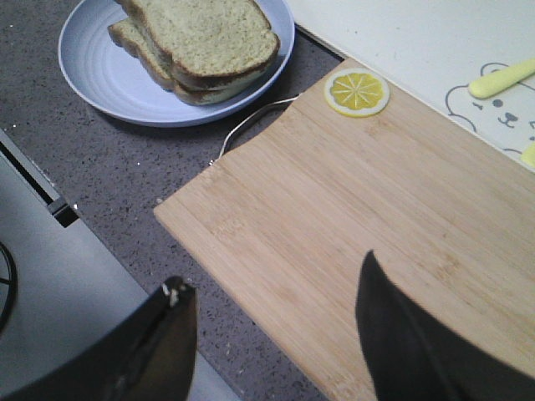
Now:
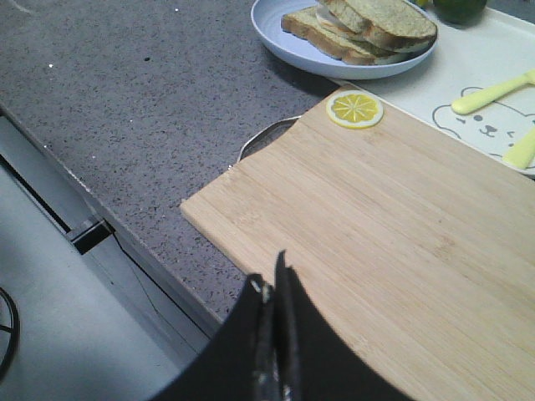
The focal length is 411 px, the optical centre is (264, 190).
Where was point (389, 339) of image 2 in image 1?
hidden
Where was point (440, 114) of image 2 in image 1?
[454, 97]
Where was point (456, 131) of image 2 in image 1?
[470, 120]
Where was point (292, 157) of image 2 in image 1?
[282, 152]
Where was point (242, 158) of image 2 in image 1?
[225, 151]
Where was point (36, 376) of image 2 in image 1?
[35, 326]
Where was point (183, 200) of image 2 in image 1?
[158, 200]
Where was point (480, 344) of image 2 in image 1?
hidden
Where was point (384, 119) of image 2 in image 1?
[390, 105]
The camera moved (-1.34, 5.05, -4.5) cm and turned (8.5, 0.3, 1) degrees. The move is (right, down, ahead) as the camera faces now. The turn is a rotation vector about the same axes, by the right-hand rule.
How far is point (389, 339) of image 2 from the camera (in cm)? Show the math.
Match in image 1: hidden, so can't triangulate
Depth by eye ~ 28.2 cm
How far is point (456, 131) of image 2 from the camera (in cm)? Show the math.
Match in image 1: (470, 120)
Lens distortion: small
Corrected for the turn = (470, 120) rotated by (-8.5, -0.3, -1) degrees = (464, 178)
Parallax in y = 178 - 131 = 47 px
Pixels from centre = 178 - 190 = -12 px
Depth = (focal length * move down - pixels from centre * move ahead) / parallax = (411 * 5.05 - (-12) * (-4.5)) / 47 = (2075.55 - 54) / 47 = 2021.55 / 47 = 43.0 cm
